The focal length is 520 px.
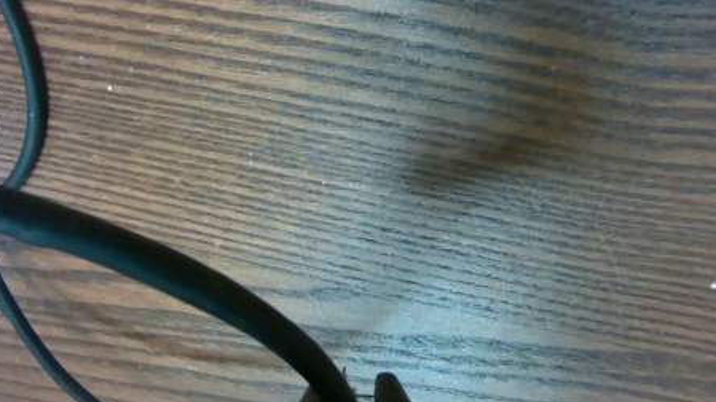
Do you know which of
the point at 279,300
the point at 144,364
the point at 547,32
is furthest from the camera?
the point at 144,364

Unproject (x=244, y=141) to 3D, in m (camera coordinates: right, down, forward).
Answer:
(-0.029, -0.015, 0.134)

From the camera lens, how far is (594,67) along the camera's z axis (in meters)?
0.107

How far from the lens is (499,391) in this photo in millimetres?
143

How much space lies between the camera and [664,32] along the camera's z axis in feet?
0.334

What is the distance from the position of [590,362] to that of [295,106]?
10.1 centimetres

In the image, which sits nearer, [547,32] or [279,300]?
[547,32]

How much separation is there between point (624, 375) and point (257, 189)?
4.25 inches

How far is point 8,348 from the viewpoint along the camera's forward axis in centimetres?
19.0

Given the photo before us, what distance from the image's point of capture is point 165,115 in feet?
0.452

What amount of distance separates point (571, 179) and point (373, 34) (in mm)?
56

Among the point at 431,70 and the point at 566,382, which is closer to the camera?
the point at 431,70

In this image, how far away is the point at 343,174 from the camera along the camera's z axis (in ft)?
0.430

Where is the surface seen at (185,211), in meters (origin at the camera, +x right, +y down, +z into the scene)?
(-0.049, 0.003, 0.147)

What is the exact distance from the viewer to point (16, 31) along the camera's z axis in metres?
0.138

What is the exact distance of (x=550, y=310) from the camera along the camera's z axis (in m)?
0.130

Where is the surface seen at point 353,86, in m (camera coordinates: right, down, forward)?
(-0.001, -0.027, 0.122)

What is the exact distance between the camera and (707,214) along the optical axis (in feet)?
0.368

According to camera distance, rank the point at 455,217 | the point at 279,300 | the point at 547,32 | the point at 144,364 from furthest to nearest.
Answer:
the point at 144,364 > the point at 279,300 > the point at 455,217 > the point at 547,32

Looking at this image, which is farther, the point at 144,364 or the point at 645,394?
the point at 144,364

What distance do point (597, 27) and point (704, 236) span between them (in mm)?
53

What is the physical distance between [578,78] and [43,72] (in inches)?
5.38

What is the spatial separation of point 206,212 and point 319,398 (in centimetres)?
8.0
